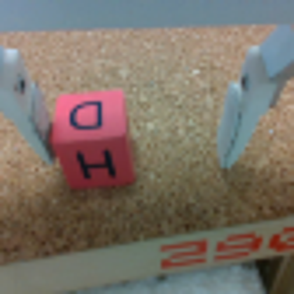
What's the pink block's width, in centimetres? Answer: The true width of the pink block is 3.3 cm.
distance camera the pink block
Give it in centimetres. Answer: The distance between the lens and the pink block is 16.9 cm.
